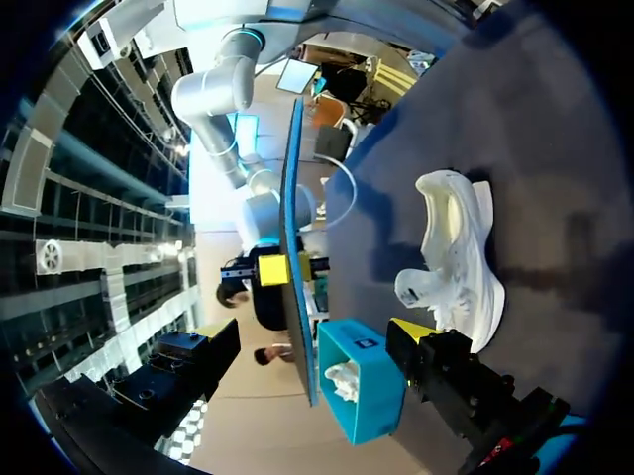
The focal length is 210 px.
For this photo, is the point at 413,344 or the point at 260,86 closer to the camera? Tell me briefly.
The point at 413,344 is closest.

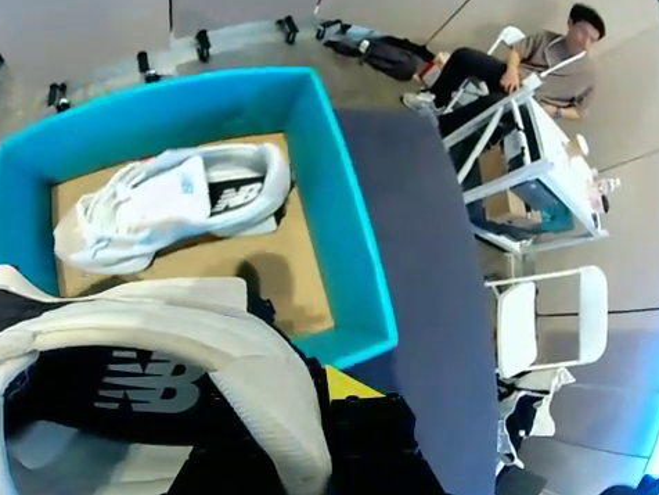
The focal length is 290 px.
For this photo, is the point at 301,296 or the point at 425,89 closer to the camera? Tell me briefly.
The point at 301,296 is closest.

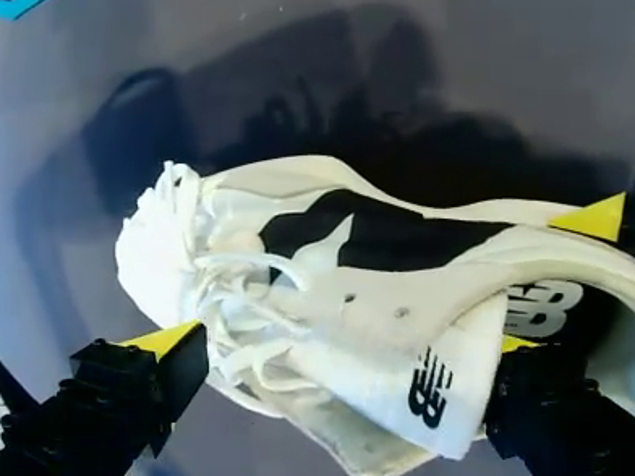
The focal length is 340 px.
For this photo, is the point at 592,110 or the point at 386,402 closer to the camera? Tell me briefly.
The point at 386,402 is closest.

